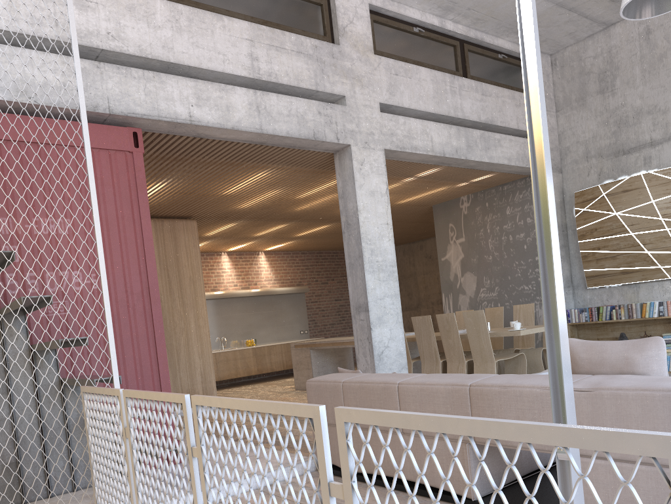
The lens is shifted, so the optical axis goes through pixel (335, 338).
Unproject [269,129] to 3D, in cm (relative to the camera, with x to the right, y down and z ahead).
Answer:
(-69, -217, 598)

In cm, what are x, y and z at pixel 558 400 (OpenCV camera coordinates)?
(89, 25, 229)

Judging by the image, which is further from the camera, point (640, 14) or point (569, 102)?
point (569, 102)

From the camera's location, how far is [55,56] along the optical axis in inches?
187

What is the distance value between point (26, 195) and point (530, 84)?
4082mm

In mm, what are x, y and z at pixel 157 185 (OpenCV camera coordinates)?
(-2324, -2000, 7507)

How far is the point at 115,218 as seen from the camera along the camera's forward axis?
5102mm

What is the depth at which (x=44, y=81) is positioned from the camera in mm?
4692

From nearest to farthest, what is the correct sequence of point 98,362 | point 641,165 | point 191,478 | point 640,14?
1. point 191,478
2. point 640,14
3. point 98,362
4. point 641,165

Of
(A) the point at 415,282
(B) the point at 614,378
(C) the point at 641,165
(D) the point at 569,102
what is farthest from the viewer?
(A) the point at 415,282

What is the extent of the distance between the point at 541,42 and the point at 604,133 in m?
1.69

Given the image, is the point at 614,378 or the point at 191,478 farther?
the point at 614,378

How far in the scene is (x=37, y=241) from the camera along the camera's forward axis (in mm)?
4714

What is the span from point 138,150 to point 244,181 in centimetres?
262

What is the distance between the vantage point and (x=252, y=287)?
1477 cm

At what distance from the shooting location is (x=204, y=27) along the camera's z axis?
18.3 ft

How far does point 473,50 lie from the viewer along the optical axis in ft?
26.9

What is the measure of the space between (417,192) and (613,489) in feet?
25.2

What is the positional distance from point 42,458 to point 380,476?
8.79 feet

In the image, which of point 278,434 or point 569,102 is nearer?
point 278,434

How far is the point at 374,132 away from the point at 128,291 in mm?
3533

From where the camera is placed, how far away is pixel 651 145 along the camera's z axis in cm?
823

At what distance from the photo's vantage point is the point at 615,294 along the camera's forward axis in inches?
349
